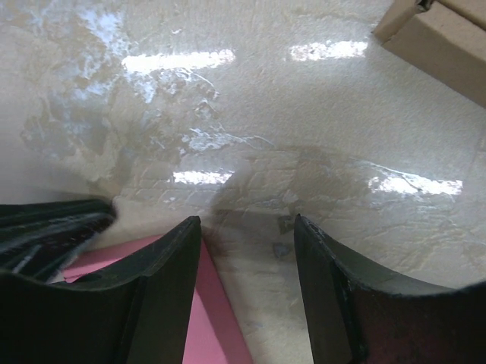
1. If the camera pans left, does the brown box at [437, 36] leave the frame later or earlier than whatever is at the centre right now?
earlier
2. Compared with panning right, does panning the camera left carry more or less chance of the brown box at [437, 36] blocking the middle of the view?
less
